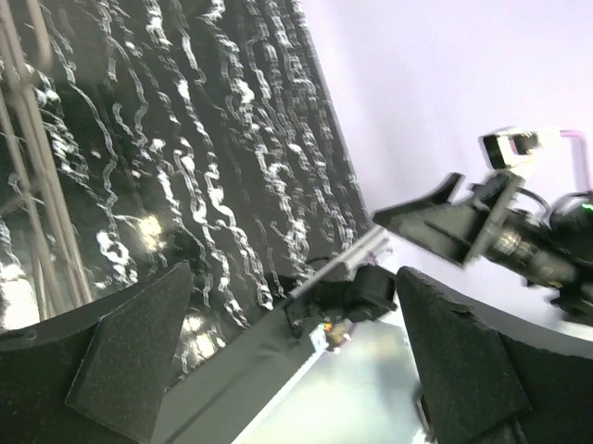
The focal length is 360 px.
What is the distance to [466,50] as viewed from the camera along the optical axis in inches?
26.48

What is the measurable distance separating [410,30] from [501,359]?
2.580 feet

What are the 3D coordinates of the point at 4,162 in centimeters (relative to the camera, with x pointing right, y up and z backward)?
(-28.6, 6.2, -34.8)

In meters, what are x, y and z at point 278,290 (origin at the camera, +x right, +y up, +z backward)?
(-0.032, -0.109, -0.600)

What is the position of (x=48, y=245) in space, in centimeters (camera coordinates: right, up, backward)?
(-25.5, -2.1, -36.5)

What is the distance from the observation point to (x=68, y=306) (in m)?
0.370

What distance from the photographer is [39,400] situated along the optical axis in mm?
62

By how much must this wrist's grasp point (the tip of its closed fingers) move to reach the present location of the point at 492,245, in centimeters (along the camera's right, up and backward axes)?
(20.8, -0.2, -23.0)

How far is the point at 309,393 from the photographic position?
2.020ft

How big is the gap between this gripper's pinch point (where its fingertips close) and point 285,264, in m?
0.476

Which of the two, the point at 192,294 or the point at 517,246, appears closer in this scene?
the point at 517,246

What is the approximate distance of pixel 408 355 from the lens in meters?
0.898

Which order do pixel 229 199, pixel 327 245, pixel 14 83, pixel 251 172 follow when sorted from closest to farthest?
pixel 14 83, pixel 229 199, pixel 251 172, pixel 327 245

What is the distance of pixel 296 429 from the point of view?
1.905ft

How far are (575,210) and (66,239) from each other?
1.708 feet

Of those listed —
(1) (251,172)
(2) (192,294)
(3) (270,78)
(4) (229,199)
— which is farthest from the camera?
(3) (270,78)

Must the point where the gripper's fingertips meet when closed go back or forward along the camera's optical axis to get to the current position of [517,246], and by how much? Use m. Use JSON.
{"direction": "forward", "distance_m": 0.231}

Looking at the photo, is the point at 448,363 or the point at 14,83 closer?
the point at 448,363

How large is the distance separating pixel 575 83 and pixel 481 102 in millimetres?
144

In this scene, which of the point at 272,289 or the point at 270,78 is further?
the point at 270,78

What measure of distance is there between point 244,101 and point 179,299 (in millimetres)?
529

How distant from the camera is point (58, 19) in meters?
0.406

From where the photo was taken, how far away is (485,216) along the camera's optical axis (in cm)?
34.8

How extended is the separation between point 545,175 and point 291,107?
49.4 centimetres

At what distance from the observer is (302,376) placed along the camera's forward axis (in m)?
0.609

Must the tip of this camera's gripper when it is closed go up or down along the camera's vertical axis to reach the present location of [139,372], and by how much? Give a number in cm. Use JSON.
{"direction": "down", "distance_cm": 2.2}

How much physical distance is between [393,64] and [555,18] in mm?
278
